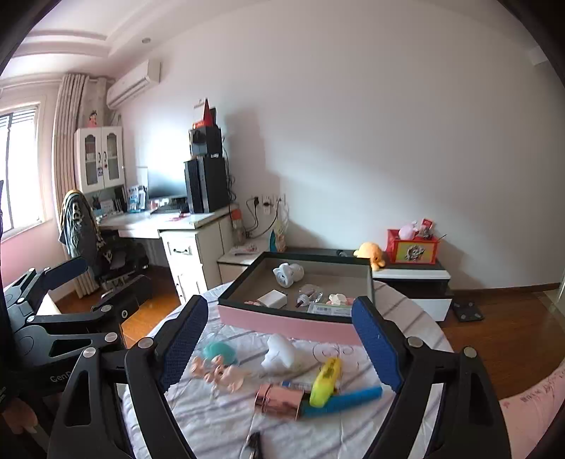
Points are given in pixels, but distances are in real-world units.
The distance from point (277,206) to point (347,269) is 1.08 m.
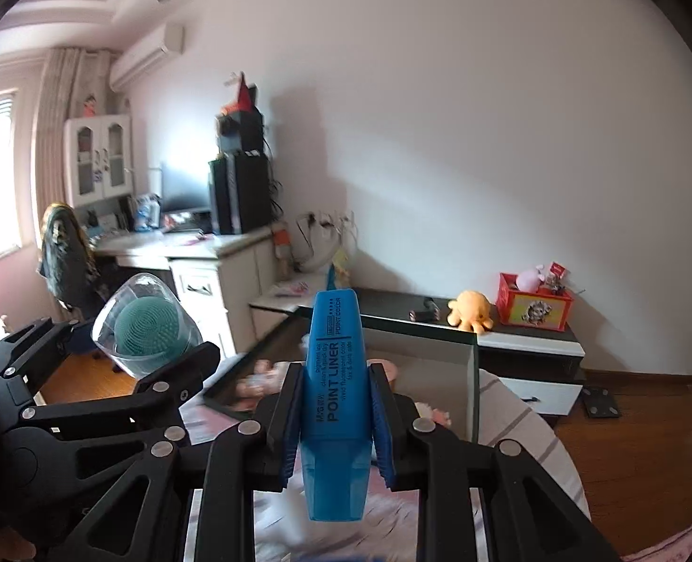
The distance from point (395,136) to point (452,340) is 1.09 m.
